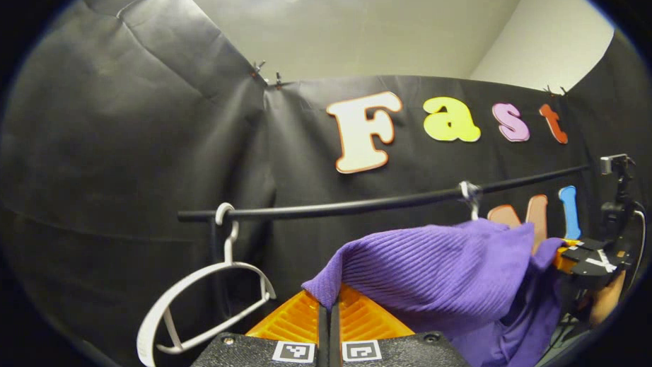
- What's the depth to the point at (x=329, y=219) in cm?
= 64.2
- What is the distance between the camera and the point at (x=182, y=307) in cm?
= 27.3
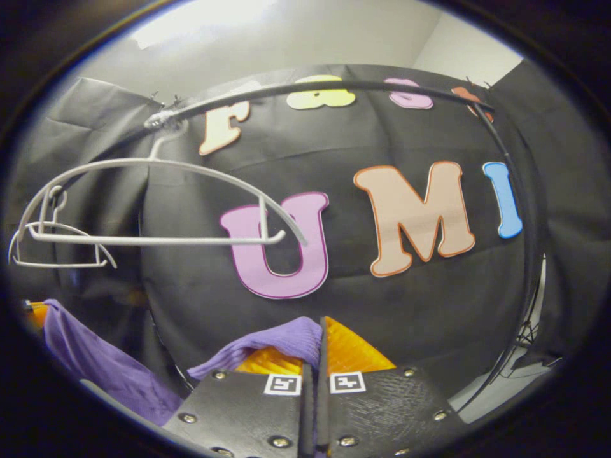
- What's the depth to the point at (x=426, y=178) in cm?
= 46.1
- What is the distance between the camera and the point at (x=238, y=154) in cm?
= 55.6
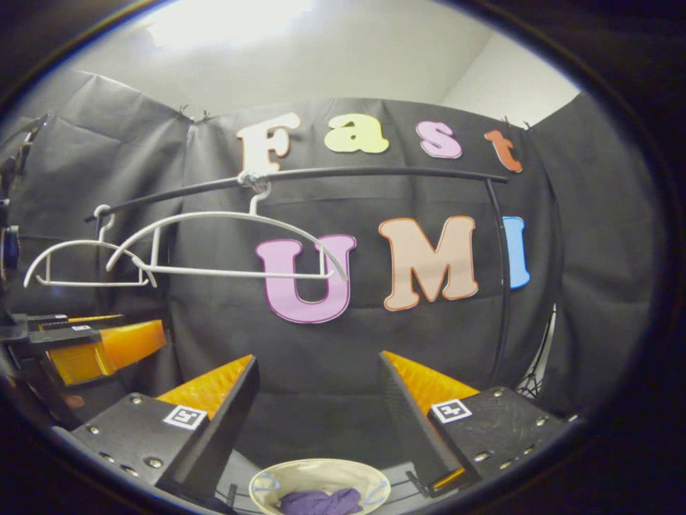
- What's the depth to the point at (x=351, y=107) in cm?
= 81.2
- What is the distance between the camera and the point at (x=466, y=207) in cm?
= 70.2
